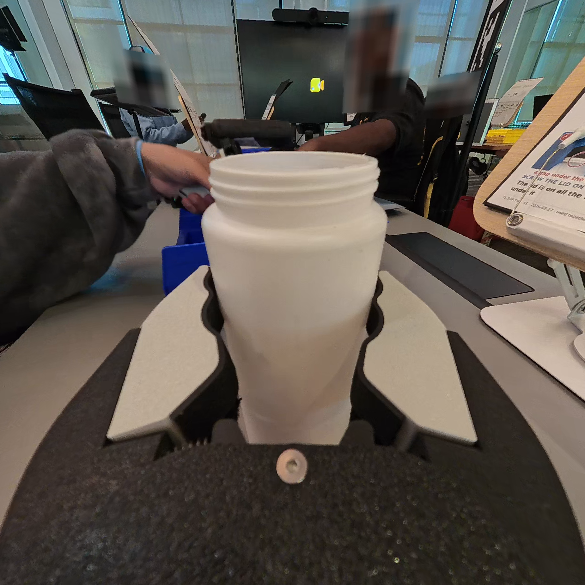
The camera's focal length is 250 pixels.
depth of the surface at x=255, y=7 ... 374.7 centimetres
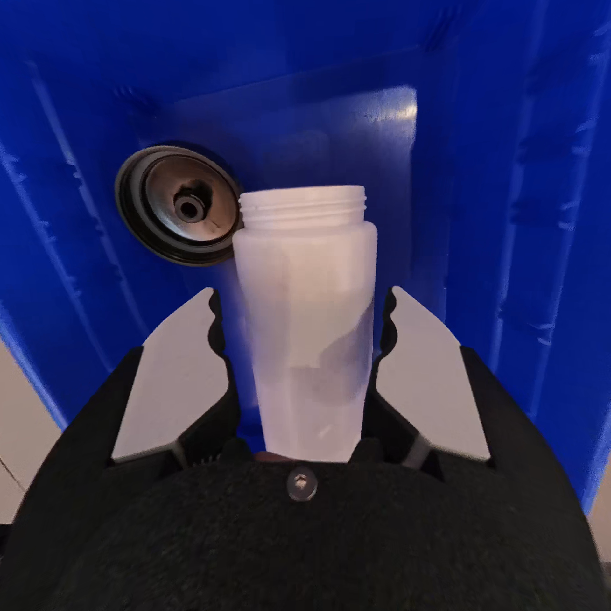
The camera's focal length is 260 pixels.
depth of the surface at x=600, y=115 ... 7.7 centimetres
